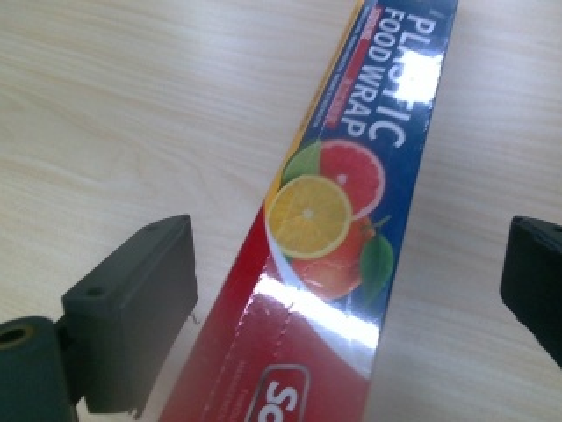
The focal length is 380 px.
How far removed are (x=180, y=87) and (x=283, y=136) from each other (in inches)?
3.15

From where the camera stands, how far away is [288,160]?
0.461 ft

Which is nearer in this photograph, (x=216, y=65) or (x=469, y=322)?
(x=469, y=322)

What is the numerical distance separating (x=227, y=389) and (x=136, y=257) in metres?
0.046

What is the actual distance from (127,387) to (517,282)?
0.285 ft

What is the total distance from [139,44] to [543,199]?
0.892ft

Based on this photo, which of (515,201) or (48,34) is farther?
(48,34)

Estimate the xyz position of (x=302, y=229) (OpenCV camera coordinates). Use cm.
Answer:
(0.7, 0.6, 12.5)

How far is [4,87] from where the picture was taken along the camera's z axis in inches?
10.32

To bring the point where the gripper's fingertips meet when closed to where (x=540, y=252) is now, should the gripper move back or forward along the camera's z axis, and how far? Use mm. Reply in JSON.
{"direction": "back", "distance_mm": 33}

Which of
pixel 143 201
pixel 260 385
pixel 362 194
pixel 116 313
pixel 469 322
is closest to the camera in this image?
pixel 116 313

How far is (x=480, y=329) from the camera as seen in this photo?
0.154 m

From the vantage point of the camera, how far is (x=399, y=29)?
173mm

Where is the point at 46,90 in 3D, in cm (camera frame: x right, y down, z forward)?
(-14.9, -7.7, 25.7)

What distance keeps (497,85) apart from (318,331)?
0.203m

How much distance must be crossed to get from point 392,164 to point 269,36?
0.175 metres

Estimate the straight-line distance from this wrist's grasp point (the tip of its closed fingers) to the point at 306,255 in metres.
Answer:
0.016

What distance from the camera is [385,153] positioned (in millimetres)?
139

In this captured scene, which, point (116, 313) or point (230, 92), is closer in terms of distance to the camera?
point (116, 313)

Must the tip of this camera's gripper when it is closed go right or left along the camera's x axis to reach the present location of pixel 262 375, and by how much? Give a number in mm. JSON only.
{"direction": "left", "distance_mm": 23}

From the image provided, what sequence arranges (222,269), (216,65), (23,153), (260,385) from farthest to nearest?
(216,65) > (23,153) > (222,269) > (260,385)

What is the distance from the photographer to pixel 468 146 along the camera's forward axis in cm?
20.3

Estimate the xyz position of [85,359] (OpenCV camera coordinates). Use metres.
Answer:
(-0.033, 0.025, 0.068)

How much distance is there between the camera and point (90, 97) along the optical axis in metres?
0.250

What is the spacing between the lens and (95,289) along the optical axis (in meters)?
0.069

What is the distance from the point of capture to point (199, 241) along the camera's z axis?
0.620 feet

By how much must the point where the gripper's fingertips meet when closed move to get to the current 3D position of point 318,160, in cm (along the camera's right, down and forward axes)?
(-0.5, -2.5, 2.7)
